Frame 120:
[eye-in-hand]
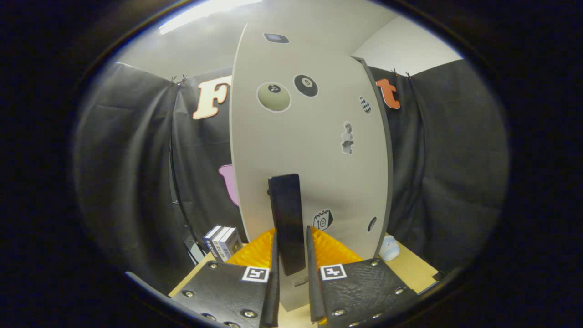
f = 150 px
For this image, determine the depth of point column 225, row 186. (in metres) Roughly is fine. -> 0.71
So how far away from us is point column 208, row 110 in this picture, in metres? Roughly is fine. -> 0.64
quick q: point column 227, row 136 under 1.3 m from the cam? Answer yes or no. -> Yes.
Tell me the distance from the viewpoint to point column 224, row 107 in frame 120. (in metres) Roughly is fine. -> 0.65
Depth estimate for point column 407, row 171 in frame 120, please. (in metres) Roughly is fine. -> 0.76
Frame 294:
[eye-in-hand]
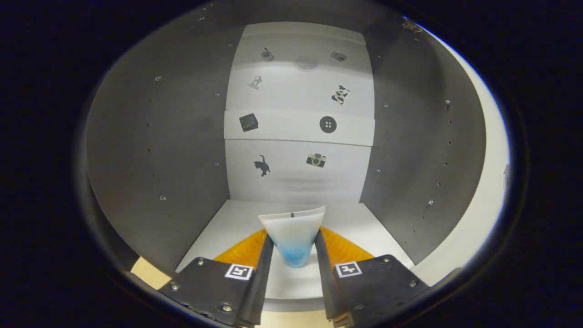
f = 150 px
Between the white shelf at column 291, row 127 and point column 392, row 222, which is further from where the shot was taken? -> white shelf at column 291, row 127
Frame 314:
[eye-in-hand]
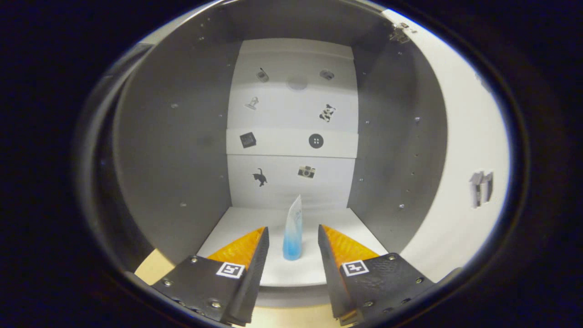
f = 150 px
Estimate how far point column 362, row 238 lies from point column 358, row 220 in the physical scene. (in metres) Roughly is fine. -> 0.08
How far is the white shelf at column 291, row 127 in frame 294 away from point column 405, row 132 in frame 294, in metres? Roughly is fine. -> 0.22
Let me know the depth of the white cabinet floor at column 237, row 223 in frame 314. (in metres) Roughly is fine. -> 0.30
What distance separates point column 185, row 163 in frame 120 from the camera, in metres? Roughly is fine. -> 0.66
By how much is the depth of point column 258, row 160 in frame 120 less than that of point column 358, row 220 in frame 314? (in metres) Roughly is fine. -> 0.18
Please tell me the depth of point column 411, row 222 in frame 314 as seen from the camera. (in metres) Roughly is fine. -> 0.16
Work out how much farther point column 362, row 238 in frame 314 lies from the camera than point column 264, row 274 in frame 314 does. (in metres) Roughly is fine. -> 0.09
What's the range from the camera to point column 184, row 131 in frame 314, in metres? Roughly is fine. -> 0.17
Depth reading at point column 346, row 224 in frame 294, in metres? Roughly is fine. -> 0.26
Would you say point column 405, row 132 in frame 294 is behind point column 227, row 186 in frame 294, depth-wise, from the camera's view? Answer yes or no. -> No.
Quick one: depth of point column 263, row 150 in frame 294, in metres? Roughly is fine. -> 0.31
